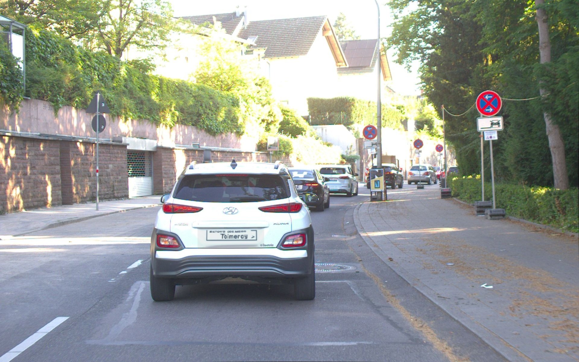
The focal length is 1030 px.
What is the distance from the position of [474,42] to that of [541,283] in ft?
94.4

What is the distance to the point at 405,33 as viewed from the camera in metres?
56.5

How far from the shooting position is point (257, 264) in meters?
10.5

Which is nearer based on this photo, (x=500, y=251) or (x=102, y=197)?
(x=500, y=251)

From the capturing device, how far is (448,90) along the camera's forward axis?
4101 centimetres

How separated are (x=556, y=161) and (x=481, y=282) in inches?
631

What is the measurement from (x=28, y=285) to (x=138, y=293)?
1.69 meters

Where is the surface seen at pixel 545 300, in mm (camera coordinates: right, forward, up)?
(2662, 10643, -1255)

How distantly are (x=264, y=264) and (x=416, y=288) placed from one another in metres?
2.59

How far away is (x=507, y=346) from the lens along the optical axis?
821cm

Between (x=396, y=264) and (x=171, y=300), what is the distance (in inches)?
197

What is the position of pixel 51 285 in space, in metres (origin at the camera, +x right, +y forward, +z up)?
(-3.01, 13.16, -1.36)

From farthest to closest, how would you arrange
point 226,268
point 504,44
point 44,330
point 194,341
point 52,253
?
point 504,44 > point 52,253 > point 226,268 > point 44,330 > point 194,341

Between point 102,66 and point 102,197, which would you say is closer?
point 102,197

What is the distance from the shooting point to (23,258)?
16.9 meters

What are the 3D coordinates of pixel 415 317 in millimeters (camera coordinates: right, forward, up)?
(1290, 10419, -1401)

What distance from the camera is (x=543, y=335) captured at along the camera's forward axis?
861 cm

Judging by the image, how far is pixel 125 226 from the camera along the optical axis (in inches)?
1004

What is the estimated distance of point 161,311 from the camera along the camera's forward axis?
427 inches

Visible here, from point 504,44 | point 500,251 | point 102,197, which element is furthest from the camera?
point 102,197

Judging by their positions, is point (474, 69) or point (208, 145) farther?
point (208, 145)

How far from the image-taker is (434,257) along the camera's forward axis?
15653 mm

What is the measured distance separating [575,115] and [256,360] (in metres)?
11.3
